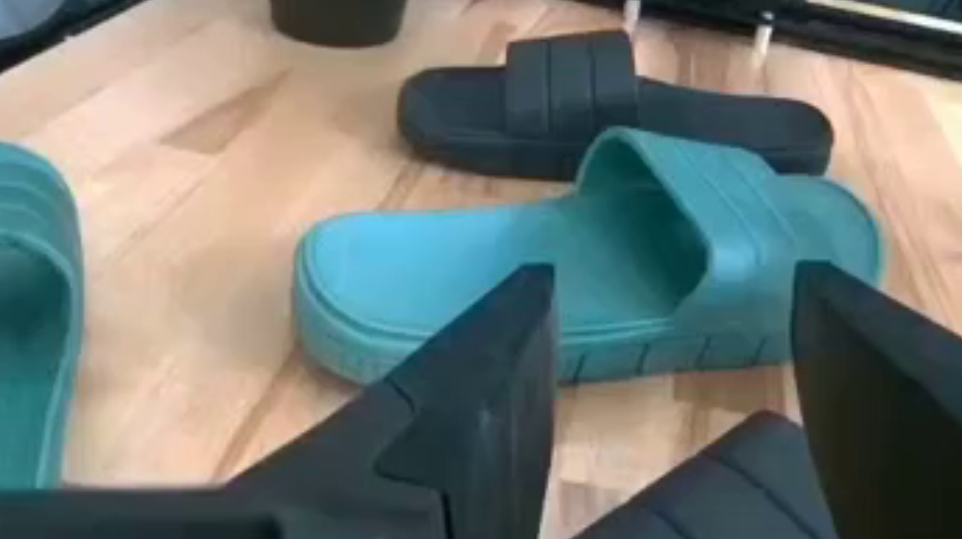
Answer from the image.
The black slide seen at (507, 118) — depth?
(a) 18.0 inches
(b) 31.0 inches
(a)
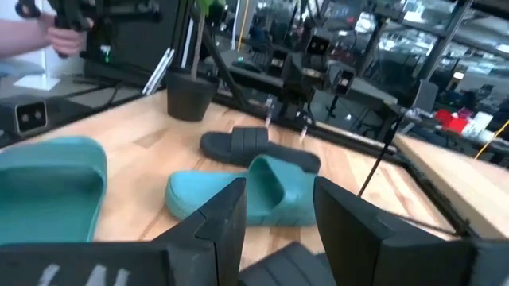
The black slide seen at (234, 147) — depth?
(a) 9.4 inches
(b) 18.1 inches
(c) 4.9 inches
(b)
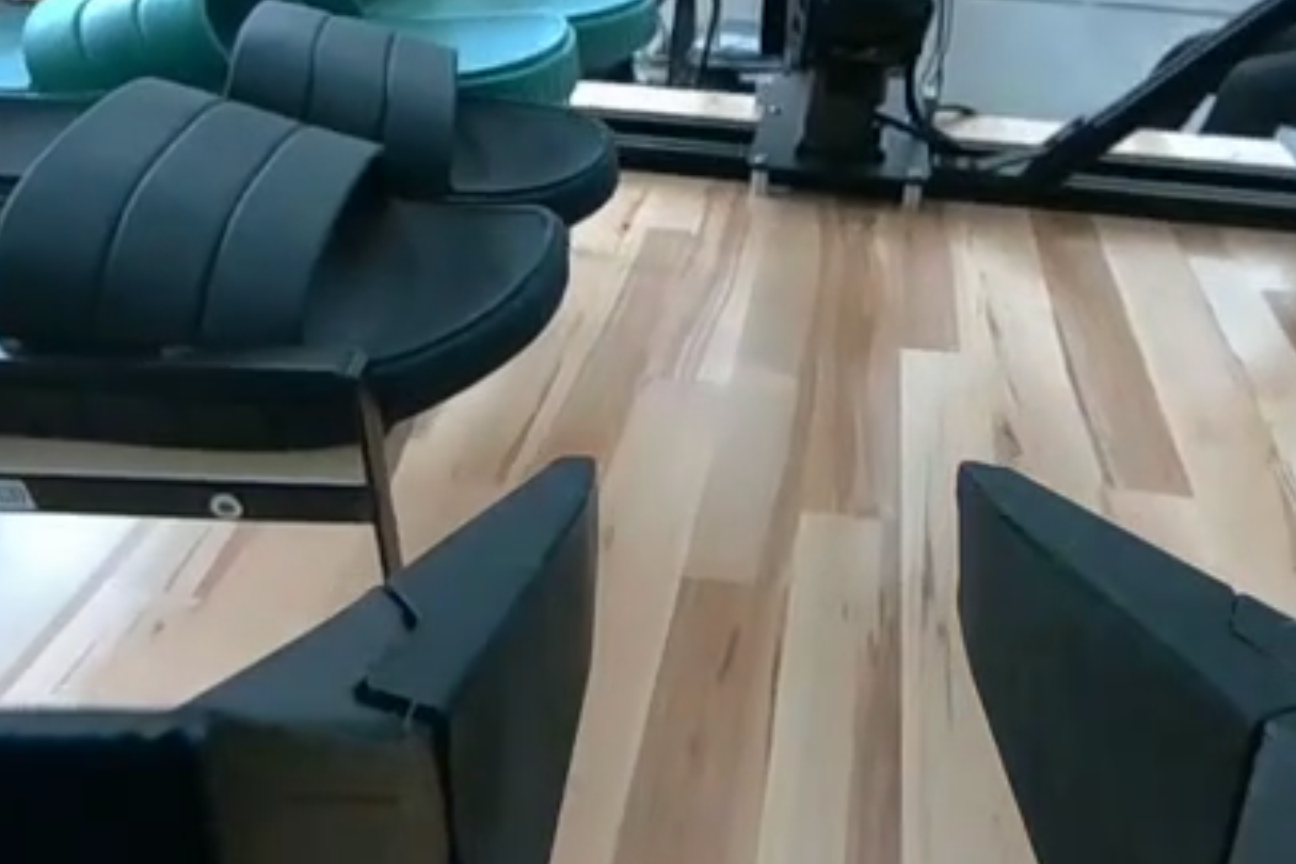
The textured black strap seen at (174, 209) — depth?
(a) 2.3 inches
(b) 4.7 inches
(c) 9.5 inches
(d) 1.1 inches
(c)
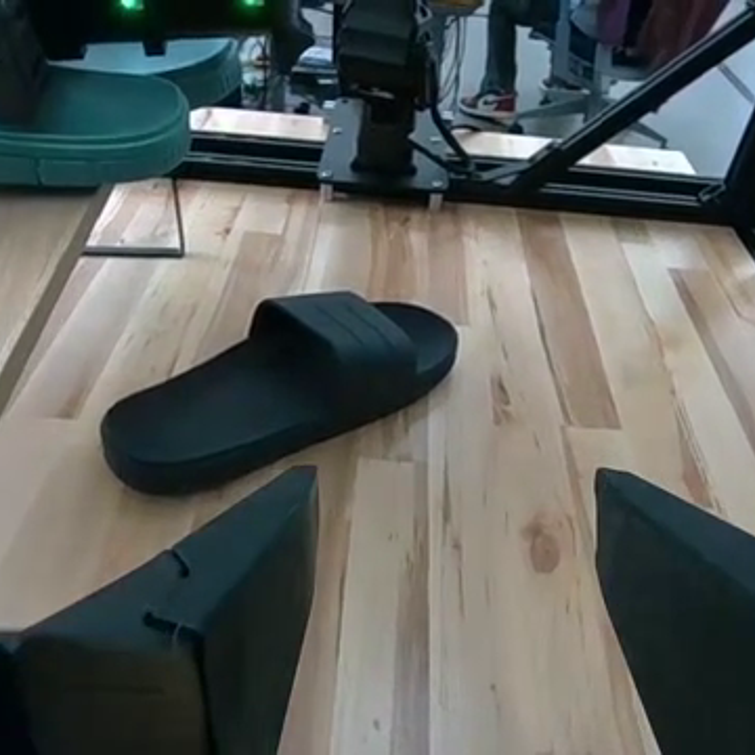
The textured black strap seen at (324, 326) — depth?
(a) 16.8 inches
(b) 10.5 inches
(a)
